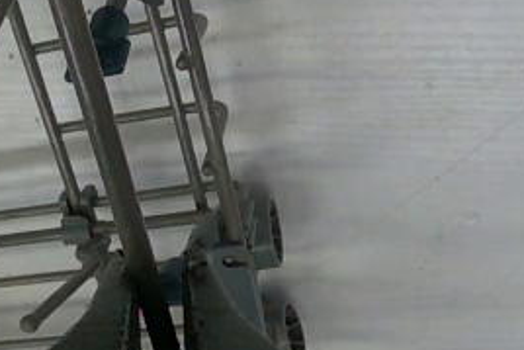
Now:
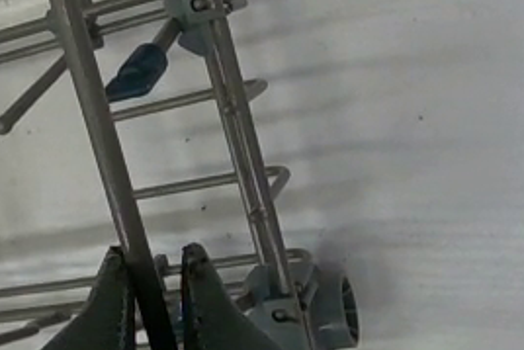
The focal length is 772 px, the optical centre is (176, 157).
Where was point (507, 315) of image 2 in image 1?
[397, 115]
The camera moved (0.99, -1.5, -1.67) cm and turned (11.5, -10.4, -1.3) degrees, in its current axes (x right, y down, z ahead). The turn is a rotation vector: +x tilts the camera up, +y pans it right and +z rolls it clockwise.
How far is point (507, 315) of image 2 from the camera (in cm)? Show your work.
In image 1: (397, 115)
Lens distortion: small
Without the rotation = (397, 115) rotated by (-11.5, 10.4, 1.3) degrees = (562, 281)
Parallax in x = 562 - 507 = 55 px
Pixels from centre = 562 - 176 = 386 px
Depth = (focal length * move right - pixels from centre * move ahead) / parallax = (772 * 0.99 - 386 * (-1.67)) / 55 = (764.28 - (-644.62)) / 55 = 1408.9 / 55 = 25.6 cm
